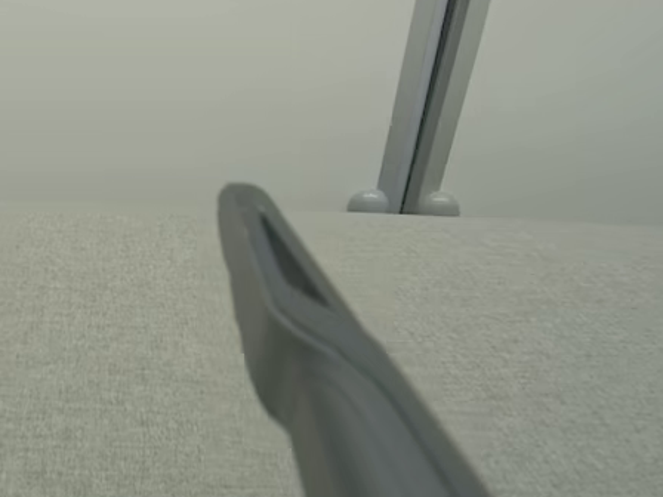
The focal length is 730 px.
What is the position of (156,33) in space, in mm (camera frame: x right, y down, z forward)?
(-159, -205, 662)

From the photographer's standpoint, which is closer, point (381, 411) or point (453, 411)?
point (381, 411)

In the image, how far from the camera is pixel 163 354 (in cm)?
31.4

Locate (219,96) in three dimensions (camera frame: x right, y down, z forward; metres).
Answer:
(-0.105, -0.150, 0.712)

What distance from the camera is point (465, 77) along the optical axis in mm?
763

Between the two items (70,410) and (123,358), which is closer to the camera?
(70,410)

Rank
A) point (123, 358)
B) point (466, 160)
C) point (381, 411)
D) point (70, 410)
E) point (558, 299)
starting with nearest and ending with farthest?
point (381, 411) → point (70, 410) → point (123, 358) → point (558, 299) → point (466, 160)

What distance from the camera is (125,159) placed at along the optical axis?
72.4 cm

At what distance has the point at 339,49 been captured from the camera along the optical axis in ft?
2.340

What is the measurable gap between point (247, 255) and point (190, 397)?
0.707ft

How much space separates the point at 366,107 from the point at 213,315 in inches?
17.80

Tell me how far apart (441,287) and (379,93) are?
1.271ft

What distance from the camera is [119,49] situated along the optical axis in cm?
66.2

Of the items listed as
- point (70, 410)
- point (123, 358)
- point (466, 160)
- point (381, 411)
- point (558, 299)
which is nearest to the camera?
point (381, 411)

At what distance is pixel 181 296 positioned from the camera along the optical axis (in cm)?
35.5

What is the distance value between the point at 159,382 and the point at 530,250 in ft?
0.801

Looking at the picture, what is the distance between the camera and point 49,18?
2.068 feet

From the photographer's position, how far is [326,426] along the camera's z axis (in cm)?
7.6

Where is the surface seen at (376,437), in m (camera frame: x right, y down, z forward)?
(0.004, 0.017, 0.073)

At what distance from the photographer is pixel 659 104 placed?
0.821m

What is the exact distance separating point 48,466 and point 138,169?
0.518 m

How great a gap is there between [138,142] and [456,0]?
0.334 meters
